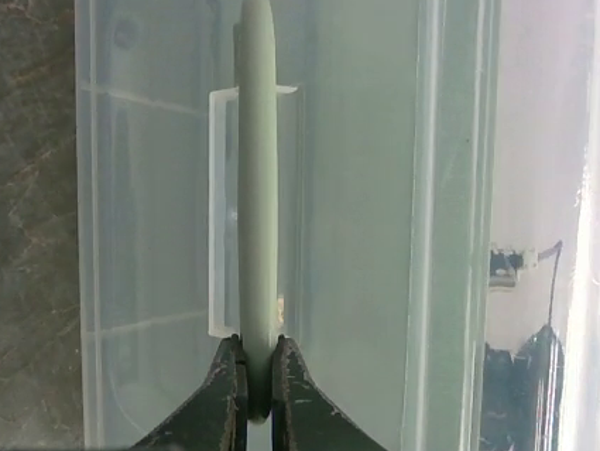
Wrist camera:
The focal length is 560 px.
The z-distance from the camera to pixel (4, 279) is 328 mm.
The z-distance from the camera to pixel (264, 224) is 98 mm.
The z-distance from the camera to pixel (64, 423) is 371 mm.
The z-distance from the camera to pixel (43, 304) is 354 mm.
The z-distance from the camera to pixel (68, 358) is 374 mm.
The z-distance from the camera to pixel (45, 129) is 354 mm.
